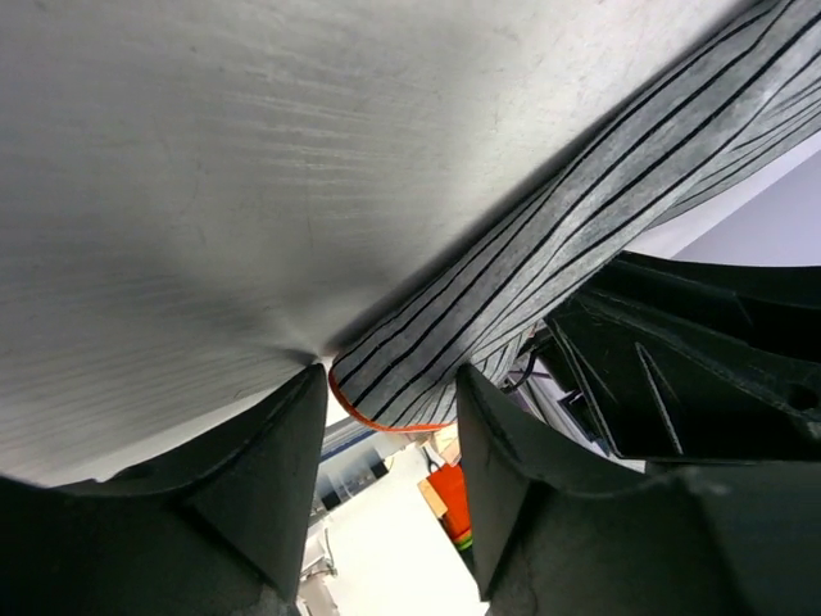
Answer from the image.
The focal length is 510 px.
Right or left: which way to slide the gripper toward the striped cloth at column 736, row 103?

It's right for the striped cloth at column 736, row 103.

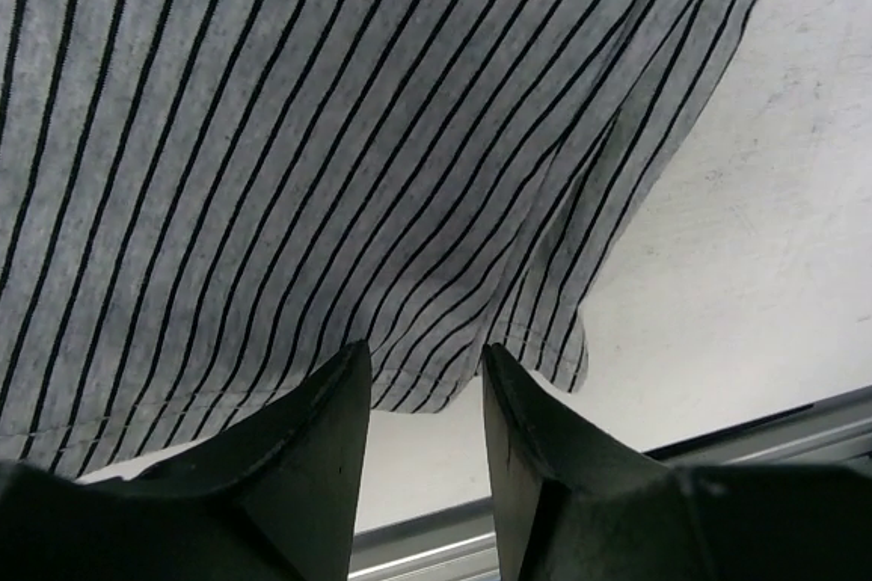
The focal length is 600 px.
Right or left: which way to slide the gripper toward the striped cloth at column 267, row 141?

It's left for the striped cloth at column 267, row 141.

